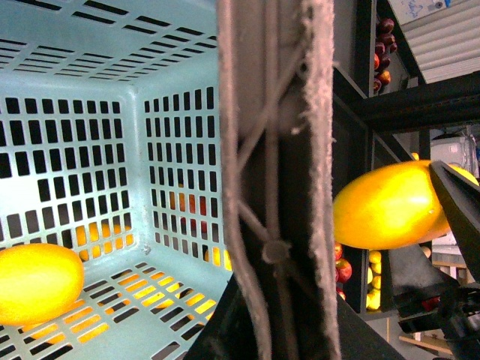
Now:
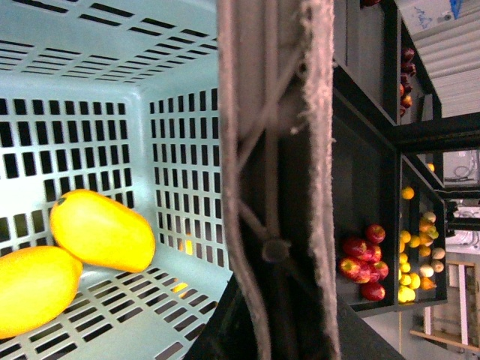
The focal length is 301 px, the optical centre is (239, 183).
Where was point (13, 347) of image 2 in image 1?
[9, 348]
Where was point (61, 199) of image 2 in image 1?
moved
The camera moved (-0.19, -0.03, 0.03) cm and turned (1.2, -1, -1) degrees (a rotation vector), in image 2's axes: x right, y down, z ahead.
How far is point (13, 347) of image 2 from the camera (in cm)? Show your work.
In image 1: (9, 348)
Lens distortion: small
With the camera's turn undone = (9, 348) rotated by (-1.2, 1, 1) degrees = (12, 350)
Disparity in y = 350 - 347 = 3 px, too small to triangulate
Depth ≈ 22.6 cm
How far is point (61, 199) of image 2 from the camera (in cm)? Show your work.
In image 1: it moved, so can't triangulate
Depth ≈ 25.8 cm
